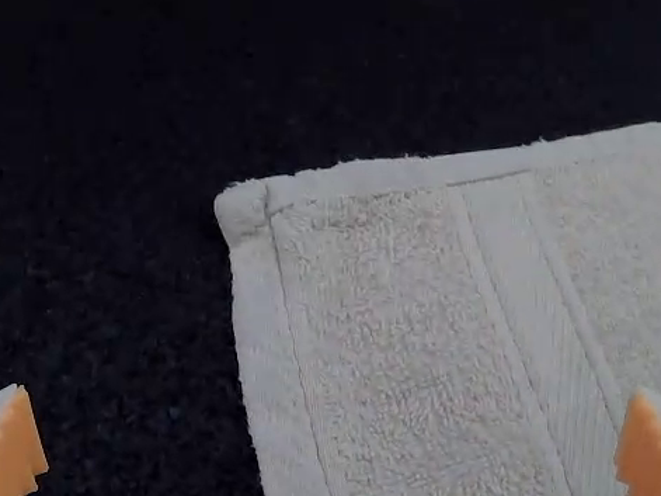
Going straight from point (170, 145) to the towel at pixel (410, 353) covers 82 millimetres.
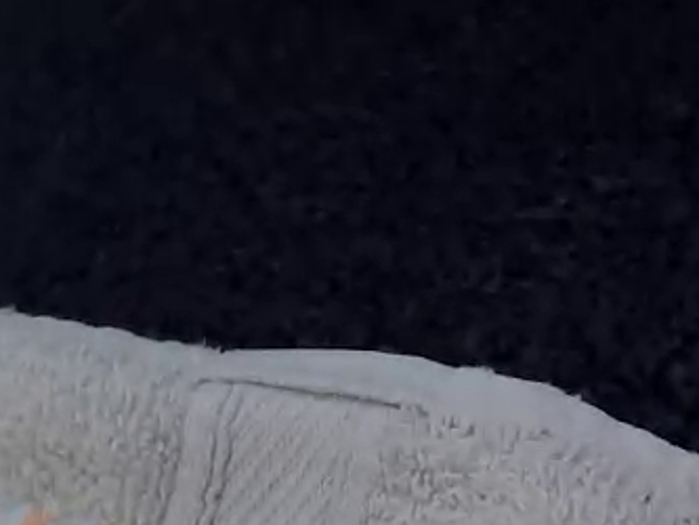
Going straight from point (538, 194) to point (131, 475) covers 67 millimetres.
